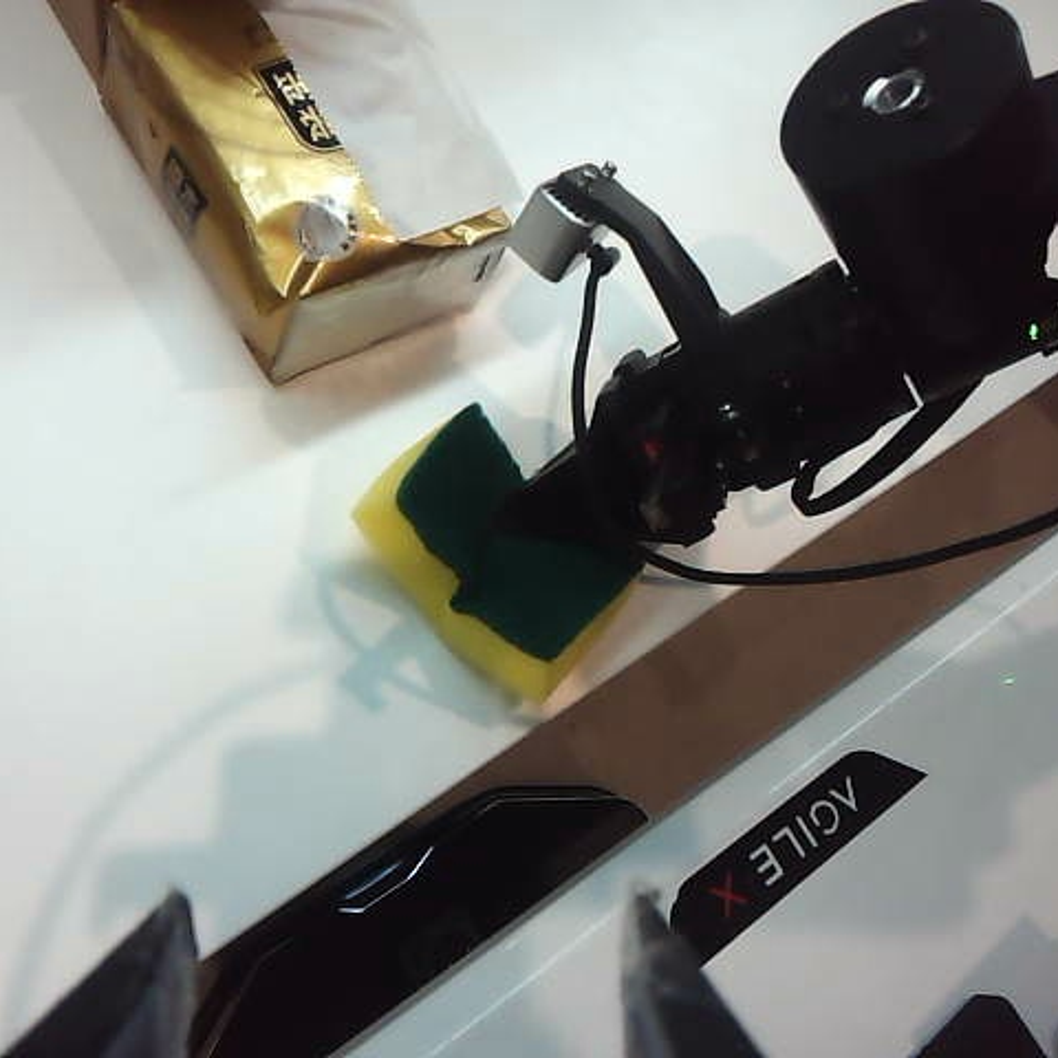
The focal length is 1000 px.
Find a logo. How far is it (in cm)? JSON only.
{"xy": [818, 827], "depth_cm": 40.6}
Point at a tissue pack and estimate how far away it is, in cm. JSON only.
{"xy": [287, 201], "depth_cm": 34.8}
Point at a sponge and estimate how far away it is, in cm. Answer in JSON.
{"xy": [510, 563], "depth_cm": 36.7}
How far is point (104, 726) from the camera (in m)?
0.330
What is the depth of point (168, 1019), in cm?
8.9
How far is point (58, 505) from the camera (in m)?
0.348
